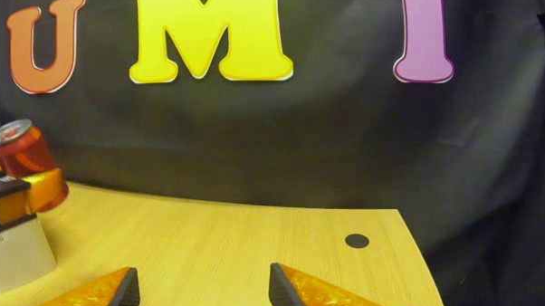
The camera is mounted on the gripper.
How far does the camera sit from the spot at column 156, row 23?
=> It's roughly 509 millimeters from the lens.
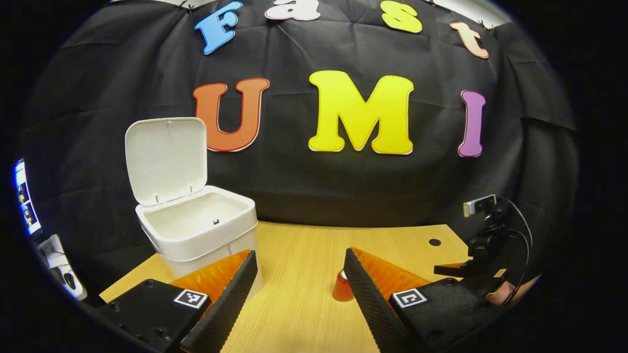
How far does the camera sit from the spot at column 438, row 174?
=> It's roughly 575 millimeters from the lens.
